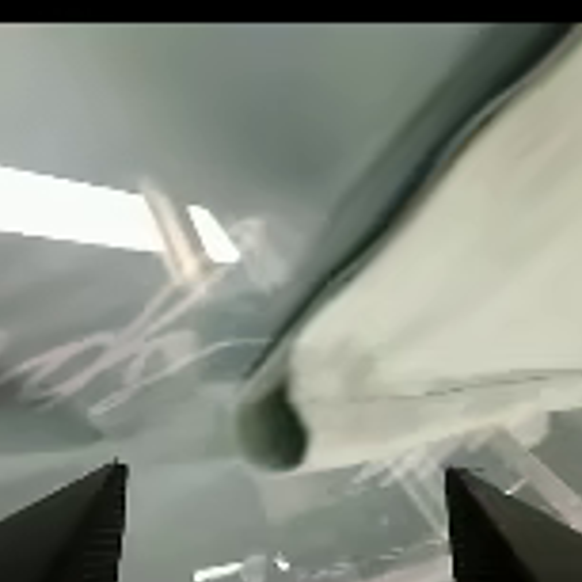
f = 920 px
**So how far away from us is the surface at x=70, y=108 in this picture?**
121 millimeters

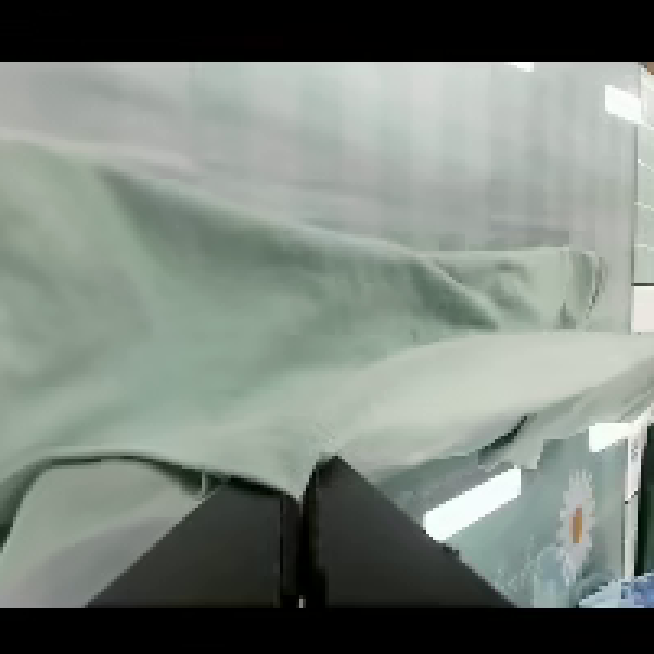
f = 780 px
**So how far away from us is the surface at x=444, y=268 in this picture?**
505 millimeters

